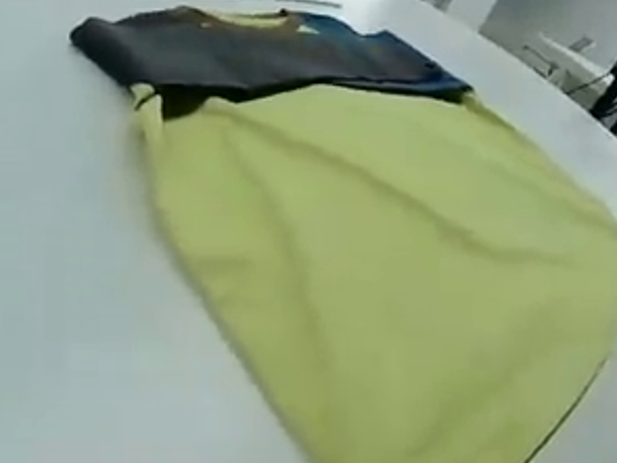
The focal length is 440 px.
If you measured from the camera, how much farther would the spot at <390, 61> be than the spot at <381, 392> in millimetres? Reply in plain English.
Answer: Roughly 260mm.
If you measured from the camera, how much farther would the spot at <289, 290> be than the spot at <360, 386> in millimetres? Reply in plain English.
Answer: Roughly 24mm.
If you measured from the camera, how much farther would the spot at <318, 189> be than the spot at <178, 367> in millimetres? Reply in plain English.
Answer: Roughly 85mm.
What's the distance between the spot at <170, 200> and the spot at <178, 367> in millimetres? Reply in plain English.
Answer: Just about 79mm.
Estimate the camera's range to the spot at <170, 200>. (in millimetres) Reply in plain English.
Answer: Its depth is about 186mm.
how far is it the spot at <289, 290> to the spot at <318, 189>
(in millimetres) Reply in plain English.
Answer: Roughly 67mm.
